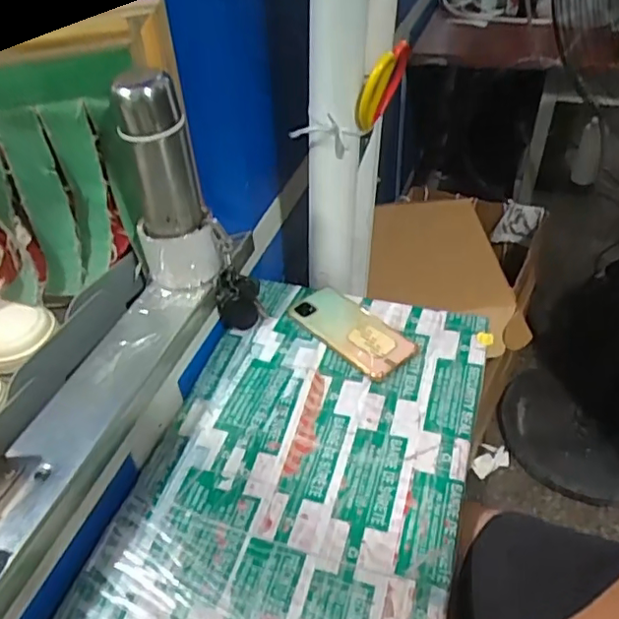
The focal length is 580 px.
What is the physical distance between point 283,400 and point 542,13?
63.16 inches

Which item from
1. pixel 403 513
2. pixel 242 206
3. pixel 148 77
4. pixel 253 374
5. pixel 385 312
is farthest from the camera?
pixel 242 206

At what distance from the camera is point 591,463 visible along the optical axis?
4.262ft

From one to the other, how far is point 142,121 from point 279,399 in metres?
0.328

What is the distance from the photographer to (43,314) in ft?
2.147

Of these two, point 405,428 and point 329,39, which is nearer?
point 405,428

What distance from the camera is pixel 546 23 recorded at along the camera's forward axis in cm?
173.9

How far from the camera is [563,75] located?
4.727 feet

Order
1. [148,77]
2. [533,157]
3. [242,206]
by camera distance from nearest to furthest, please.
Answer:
[148,77] → [242,206] → [533,157]

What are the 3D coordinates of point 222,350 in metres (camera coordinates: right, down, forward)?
(-0.108, 0.052, 0.722)

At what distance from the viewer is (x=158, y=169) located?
2.003 ft

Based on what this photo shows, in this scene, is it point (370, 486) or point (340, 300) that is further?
point (340, 300)

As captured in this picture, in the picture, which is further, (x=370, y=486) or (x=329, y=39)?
(x=329, y=39)

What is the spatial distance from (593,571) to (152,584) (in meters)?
0.385

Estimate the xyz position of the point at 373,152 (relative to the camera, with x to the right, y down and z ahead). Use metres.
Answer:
(0.085, -0.209, 0.773)

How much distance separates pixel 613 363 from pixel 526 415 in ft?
0.763

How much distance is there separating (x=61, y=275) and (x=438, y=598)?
53.3 centimetres

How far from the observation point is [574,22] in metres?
1.427

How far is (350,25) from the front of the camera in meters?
0.648

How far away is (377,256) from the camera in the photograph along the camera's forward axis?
1430 millimetres

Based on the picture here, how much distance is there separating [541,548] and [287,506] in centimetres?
23.7

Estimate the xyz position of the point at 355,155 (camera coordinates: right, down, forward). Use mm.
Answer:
(56, -187, 708)

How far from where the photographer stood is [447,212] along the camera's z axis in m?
1.316
